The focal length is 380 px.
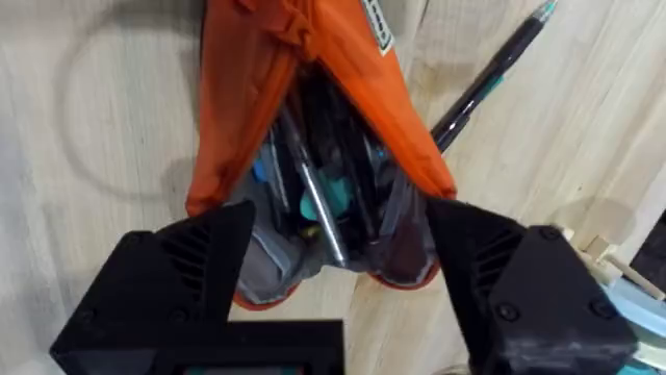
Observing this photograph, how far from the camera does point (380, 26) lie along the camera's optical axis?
20.9cm

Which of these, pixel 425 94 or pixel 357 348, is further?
pixel 357 348

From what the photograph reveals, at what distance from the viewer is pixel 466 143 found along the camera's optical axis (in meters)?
0.293

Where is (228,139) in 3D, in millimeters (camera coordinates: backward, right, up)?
(-197, -56, 22)

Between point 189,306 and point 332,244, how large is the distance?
0.142m

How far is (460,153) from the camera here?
0.296m

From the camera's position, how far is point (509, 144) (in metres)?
0.302

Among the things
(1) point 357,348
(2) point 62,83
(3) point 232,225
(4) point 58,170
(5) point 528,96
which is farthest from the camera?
(1) point 357,348

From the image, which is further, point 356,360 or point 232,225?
point 356,360

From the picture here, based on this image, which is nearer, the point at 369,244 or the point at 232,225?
the point at 232,225

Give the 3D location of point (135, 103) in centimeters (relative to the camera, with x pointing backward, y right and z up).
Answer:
(-22.6, -12.0, 4.7)

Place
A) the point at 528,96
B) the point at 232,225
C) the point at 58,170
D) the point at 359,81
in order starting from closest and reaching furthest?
the point at 232,225, the point at 359,81, the point at 58,170, the point at 528,96

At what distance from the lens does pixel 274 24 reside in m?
0.170

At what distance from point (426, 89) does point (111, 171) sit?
214 millimetres

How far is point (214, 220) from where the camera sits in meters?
0.159

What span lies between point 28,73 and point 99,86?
1.33 inches

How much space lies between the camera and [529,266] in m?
0.125

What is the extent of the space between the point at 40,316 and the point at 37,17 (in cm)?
21.4

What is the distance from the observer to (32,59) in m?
0.204

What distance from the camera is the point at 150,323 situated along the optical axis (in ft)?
0.340

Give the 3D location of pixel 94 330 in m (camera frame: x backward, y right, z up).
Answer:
(-0.103, -0.066, -0.040)

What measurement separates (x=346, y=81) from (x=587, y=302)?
0.135 m

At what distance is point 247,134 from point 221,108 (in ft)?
0.087
